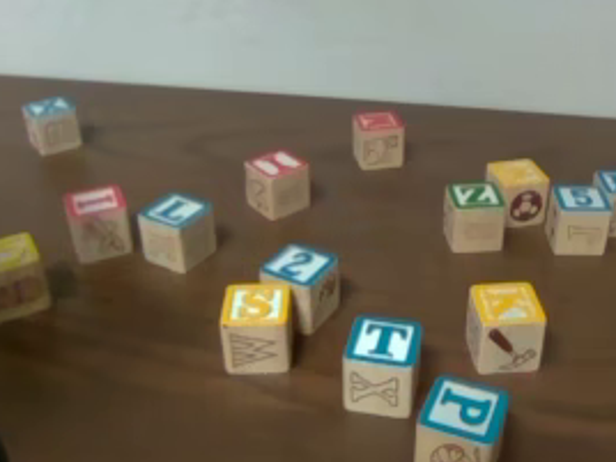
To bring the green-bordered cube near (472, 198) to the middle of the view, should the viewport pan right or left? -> right
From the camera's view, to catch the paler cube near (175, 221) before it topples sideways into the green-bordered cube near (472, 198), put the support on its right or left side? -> right
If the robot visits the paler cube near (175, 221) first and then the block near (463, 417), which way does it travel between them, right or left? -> right
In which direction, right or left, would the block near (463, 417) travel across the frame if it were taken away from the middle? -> right
